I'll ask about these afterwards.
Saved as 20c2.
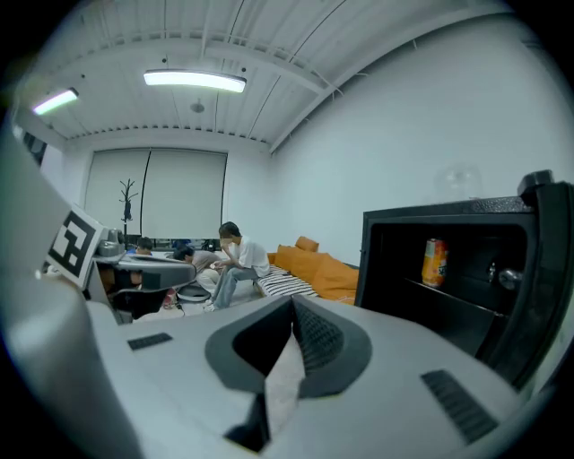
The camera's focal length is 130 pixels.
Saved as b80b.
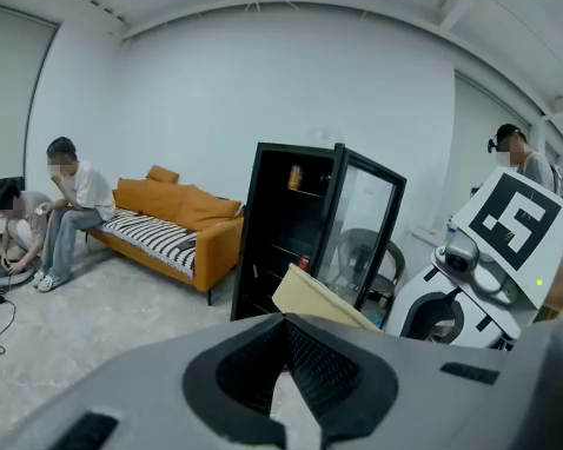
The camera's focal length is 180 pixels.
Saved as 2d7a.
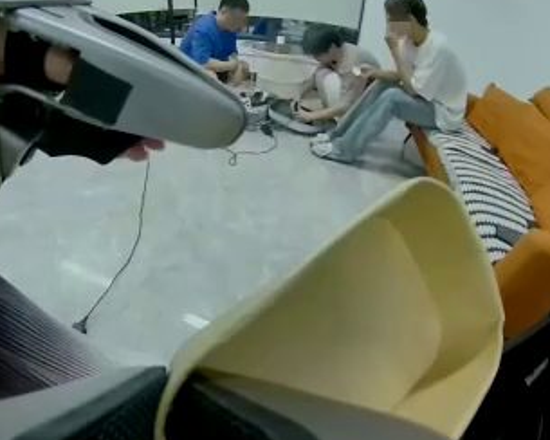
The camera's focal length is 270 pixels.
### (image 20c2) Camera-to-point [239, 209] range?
It's about 2.65 m away.

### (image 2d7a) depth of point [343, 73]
Somewhere near 1.73 m.

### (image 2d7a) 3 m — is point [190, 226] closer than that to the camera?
yep

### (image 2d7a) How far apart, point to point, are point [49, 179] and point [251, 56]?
That's roughly 2.00 m.

